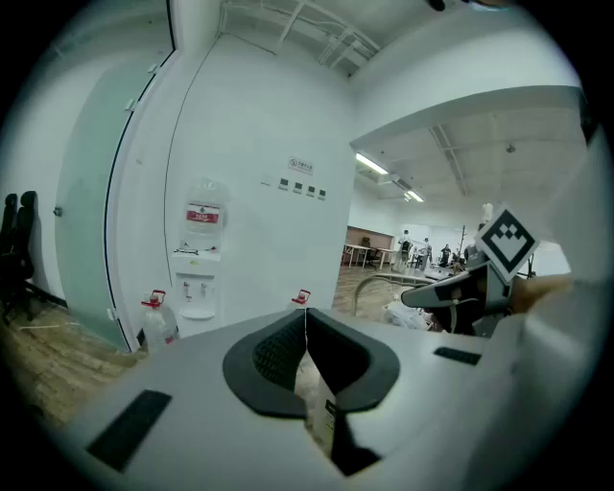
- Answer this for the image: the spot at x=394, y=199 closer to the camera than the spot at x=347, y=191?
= no
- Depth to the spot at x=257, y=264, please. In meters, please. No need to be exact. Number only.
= 1.1
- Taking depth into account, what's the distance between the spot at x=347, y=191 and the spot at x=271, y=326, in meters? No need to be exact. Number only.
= 1.6
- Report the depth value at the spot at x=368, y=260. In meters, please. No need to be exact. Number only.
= 5.2
